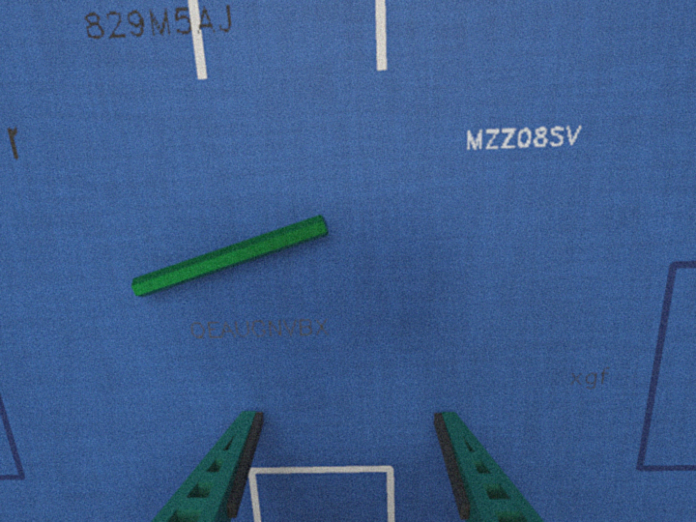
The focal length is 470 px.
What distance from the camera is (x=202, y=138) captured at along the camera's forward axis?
0.121 m

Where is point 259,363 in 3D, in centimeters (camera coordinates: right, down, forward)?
(-2.6, 3.0, 13.9)

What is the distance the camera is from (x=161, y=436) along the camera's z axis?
0.148 metres

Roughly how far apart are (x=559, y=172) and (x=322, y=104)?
0.063 metres

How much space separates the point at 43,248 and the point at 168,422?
63mm

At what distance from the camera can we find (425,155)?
12.0cm

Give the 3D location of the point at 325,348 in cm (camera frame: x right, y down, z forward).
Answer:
(-0.7, 2.5, 13.7)

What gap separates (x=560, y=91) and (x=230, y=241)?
0.092 m

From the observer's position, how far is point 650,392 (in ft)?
0.454

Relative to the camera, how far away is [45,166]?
0.124 meters

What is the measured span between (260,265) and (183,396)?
50 mm

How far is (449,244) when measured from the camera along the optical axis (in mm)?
127

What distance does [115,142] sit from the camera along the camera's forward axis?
12.2 centimetres

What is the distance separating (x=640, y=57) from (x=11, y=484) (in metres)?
0.222

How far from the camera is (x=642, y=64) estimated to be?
113 millimetres

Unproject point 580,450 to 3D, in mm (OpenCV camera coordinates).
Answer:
(71, 58, 145)

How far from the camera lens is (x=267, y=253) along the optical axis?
0.125 m
